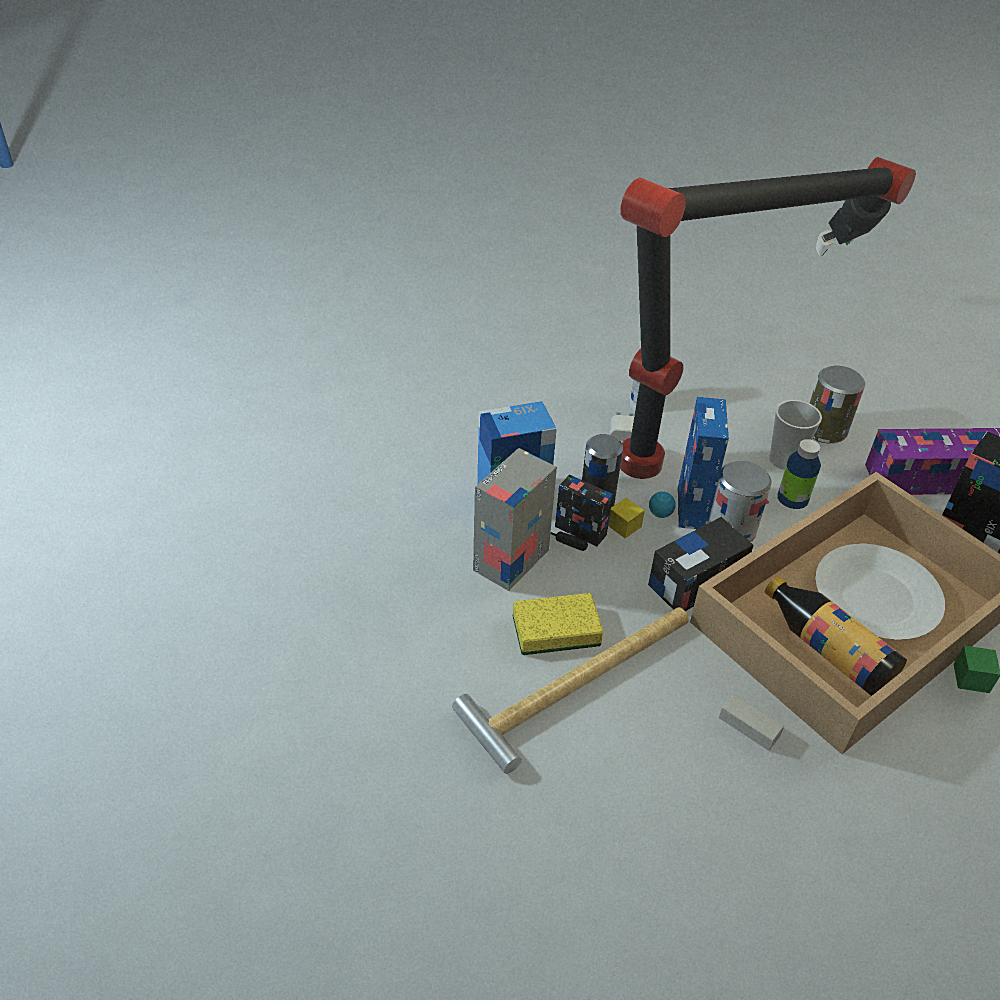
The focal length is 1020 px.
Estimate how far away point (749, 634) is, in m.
1.299
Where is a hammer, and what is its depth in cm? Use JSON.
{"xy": [556, 691], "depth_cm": 127.6}
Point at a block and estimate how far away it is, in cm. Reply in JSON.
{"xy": [751, 722], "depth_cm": 125.3}
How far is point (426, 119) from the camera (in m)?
2.527
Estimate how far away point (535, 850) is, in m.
1.147
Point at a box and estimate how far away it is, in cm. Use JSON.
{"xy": [583, 510], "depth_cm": 146.0}
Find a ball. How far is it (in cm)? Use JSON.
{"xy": [662, 504], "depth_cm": 151.1}
